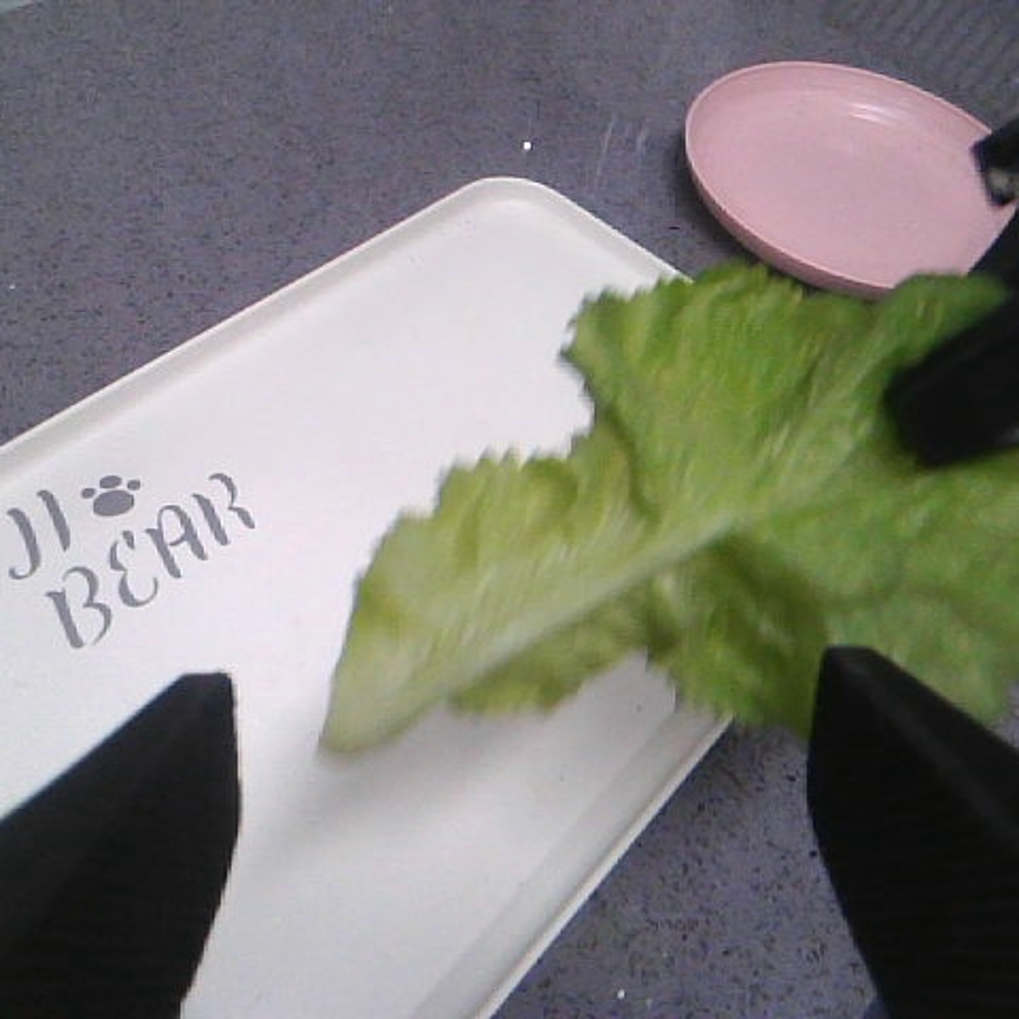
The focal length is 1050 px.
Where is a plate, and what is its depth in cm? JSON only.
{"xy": [831, 173], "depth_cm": 59.6}
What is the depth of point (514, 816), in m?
0.348
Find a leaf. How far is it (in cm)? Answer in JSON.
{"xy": [714, 519], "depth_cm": 21.0}
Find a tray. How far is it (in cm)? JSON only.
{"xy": [204, 427], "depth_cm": 43.0}
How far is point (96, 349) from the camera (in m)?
0.455
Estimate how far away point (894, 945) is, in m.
0.100
